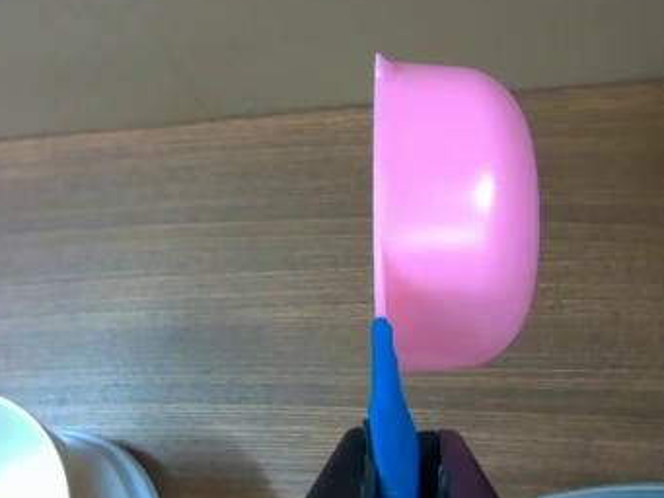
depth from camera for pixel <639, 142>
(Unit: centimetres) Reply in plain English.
The depth is 41.4 cm.
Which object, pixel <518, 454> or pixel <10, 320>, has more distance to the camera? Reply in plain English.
Pixel <10, 320> is deeper.
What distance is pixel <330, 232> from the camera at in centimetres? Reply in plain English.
Pixel <330, 232> sits about 44.8 cm away.
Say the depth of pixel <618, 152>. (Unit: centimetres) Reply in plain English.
41.6 cm or so.
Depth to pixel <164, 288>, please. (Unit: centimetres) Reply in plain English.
About 46.3 cm from the camera.
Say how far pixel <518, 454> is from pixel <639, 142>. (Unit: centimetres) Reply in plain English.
The distance is about 22.8 cm.
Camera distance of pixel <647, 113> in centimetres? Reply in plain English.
About 42.3 cm from the camera.
